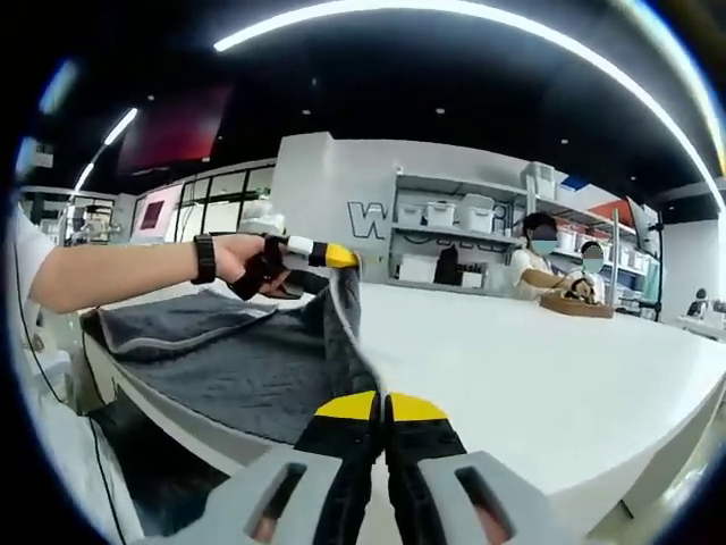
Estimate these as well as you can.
The range from the camera to the point at column 270, row 248 is 1 foot.
Measured from the camera, the point at column 494, row 227 is 9 feet away.
The camera sees the point at column 473, row 293 at a depth of 8 feet.
Comparing the point at column 183, row 343 and the point at column 377, row 190, the smaller distance from the camera belongs to the point at column 183, row 343.
